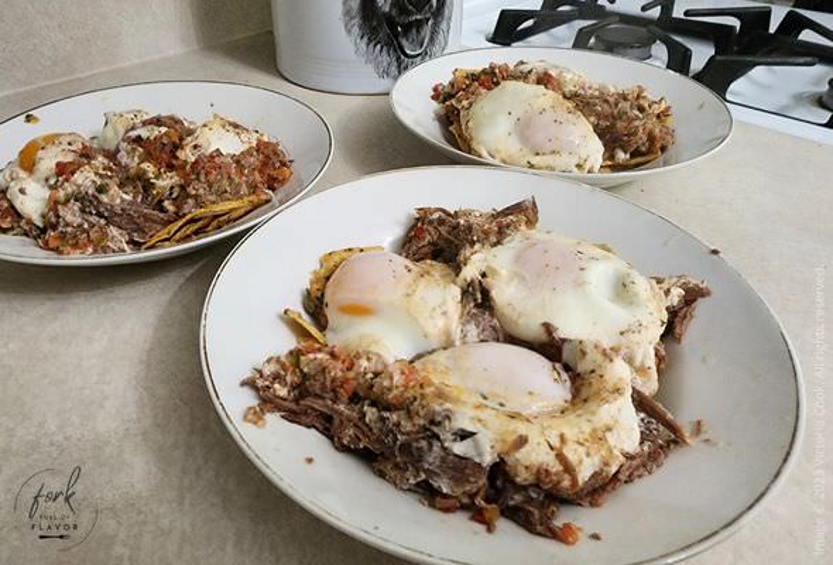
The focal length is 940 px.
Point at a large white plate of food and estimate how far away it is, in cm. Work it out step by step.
Location: (562, 112)
Endpoints: (390, 98), (732, 126)
Size in the image = √((732 - 390)² + (126 - 98)²) = 343 px
Actual size ≈ 25.9 cm
Distance from the camera = focal length × actual size / size in the image = 940 × 25.9 / 343 = 71.0 cm
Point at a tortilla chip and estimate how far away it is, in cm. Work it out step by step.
Location: (206, 219)
Endpoints: (141, 247), (270, 195)
Size in the image = √((270 - 141)² + (247 - 195)²) = 139 px
Actual size ≈ 8.6 cm
Distance from the camera = focal length × actual size / size in the image = 940 × 8.6 / 139 = 58.2 cm
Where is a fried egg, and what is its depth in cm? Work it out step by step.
Location: (532, 410)
Endpoints: (425, 387), (637, 435)
Size in the image = √((637 - 425)² + (435 - 387)²) = 217 px
Actual size ≈ 10.5 cm
Distance from the camera = focal length × actual size / size in the image = 940 × 10.5 / 217 = 45.5 cm
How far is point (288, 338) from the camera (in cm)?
50.9
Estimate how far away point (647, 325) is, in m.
0.500
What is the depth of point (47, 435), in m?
0.479
